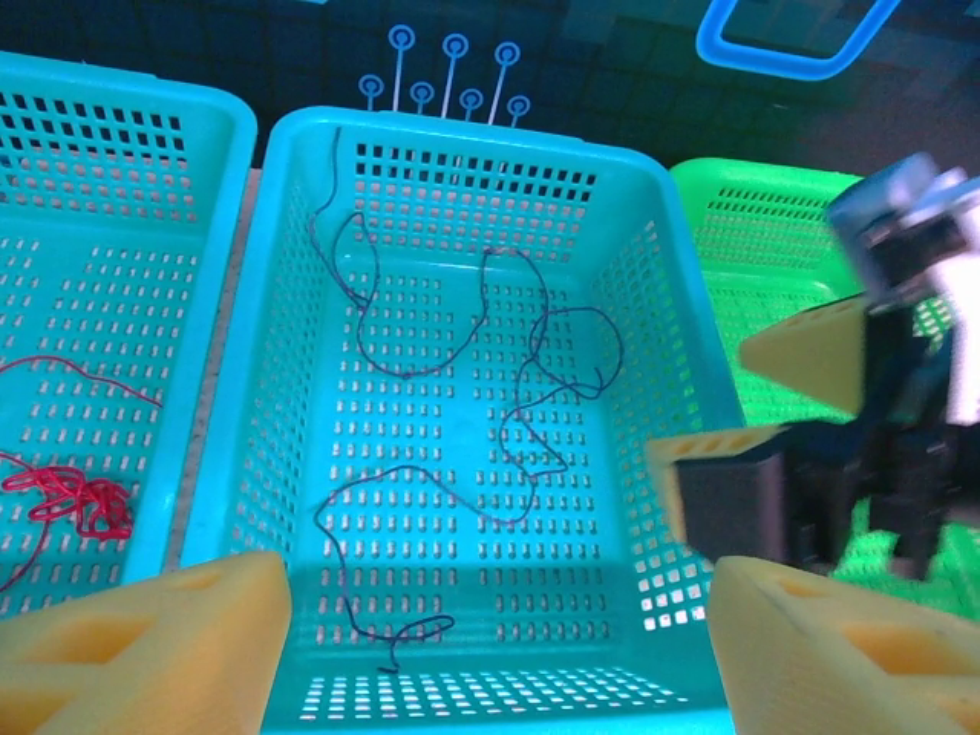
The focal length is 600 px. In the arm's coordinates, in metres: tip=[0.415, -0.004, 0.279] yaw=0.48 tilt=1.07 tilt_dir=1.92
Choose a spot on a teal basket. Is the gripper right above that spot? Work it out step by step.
Teal basket: at (576, 604)
Where the gripper would land: (390, 691)
Offset right in the picture ~ 0.109 m
Offset up in the picture ~ 0.053 m
Picture right, in the arm's axes = (cos(yaw), sin(yaw)) = (cos(0.48), sin(0.48)) = (0.887, 0.462)
Picture up, in the arm's axes = (-sin(yaw), cos(yaw)) = (-0.462, 0.887)
Move = offset right * picture right + offset up * picture up = 0.109 * (0.887, 0.462) + 0.053 * (-0.462, 0.887) = (0.072, 0.097) m
Goal = tip + move = (0.415, -0.004) + (0.072, 0.097) = (0.487, 0.093) m
Distance to move = sqrt(0.072**2 + 0.097**2) = 0.121 m
Lined up (within 0.02 m)? 0.121 >= 0.02, so no
